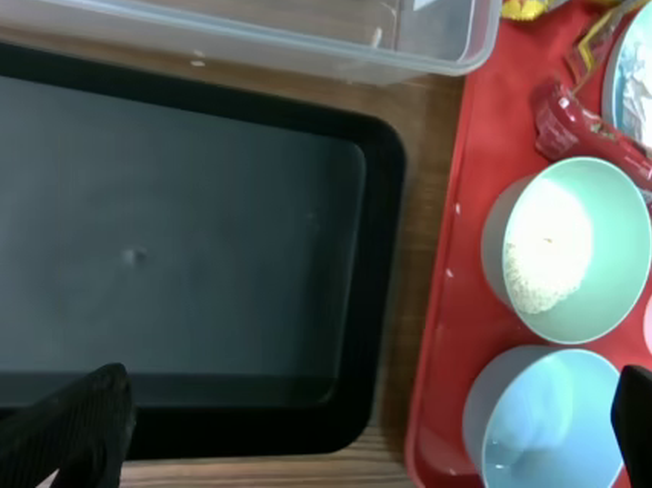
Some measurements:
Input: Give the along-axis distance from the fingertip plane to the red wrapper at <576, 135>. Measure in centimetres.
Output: 24.6 centimetres
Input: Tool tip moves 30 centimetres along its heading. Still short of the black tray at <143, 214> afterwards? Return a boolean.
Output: False
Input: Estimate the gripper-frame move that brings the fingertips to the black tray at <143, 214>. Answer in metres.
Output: 0.126 metres to the left, 0.045 metres down, 0.168 metres forward
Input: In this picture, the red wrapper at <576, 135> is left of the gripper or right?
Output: Right
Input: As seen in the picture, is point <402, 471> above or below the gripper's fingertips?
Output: Below
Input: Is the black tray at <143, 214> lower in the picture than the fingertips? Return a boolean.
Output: False
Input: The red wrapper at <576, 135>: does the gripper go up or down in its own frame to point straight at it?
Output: Down
